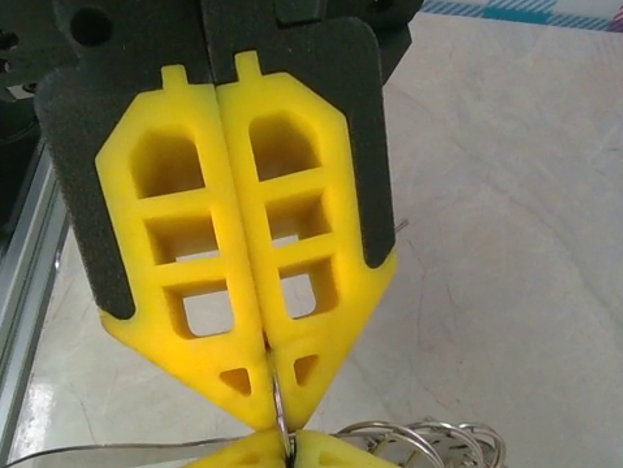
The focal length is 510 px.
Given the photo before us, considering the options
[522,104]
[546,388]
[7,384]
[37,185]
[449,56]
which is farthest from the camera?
[449,56]

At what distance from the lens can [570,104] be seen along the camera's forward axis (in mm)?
516

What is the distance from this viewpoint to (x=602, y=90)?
54.6 cm

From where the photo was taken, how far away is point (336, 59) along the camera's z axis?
80mm

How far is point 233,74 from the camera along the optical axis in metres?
0.077

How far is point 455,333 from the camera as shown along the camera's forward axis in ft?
1.042

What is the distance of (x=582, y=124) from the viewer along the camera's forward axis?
497mm

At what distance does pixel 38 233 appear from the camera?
0.318 m

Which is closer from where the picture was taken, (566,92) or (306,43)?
(306,43)

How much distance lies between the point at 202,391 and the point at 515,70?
54.9 centimetres

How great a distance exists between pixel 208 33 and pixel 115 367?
233 mm

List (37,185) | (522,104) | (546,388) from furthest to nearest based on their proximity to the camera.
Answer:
(522,104) > (37,185) > (546,388)

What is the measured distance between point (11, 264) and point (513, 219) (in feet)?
1.142

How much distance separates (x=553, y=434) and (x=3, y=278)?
328 millimetres

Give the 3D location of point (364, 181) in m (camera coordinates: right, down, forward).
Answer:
(0.008, -0.008, 0.084)

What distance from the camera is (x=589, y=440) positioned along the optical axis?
0.936ft

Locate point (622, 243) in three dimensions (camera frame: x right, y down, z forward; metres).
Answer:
(0.234, 0.008, 0.396)

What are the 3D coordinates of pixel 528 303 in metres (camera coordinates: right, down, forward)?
(0.143, 0.046, 0.342)

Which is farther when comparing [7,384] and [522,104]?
[522,104]

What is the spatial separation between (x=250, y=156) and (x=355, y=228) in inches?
0.82

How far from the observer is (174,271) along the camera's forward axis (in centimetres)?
7.9

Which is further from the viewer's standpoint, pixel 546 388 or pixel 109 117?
pixel 546 388

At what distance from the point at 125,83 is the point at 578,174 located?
1.469 feet
